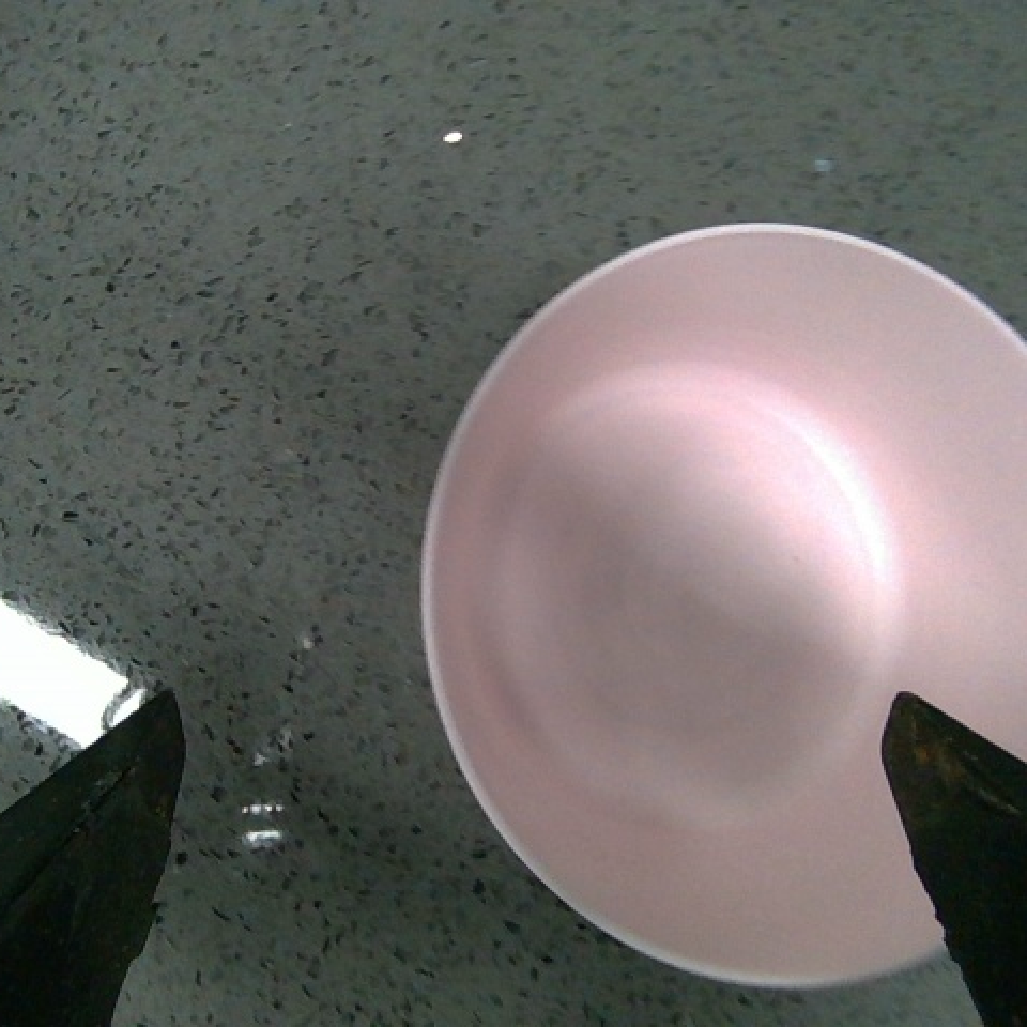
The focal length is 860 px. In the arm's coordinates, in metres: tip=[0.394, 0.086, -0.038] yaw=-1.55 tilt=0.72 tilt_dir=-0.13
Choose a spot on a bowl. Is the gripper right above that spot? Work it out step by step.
Bowl: pixel (769, 621)
Where the gripper would land: (480, 709)
Error right in the picture: about 0.066 m
Error up in the picture: about 0.018 m
Picture right, in the arm's axes = (cos(yaw), sin(yaw)) = (cos(-1.55), sin(-1.55)) = (0.021, -1.000)
Picture up, in the arm's axes = (-sin(yaw), cos(yaw)) = (1.000, 0.021)
Move = error right * picture right + error up * picture up = 0.066 * (0.021, -1.000) + 0.018 * (1.000, 0.021) = (0.019, -0.066) m
New position = tip + move = (0.394, 0.086) + (0.019, -0.066) = (0.413, 0.020) m
Length of the move = sqrt(0.019^2 + (-0.066)^2) = 0.069 m
Lined up (within 0.02 m)? 0.069 >= 0.02, so no
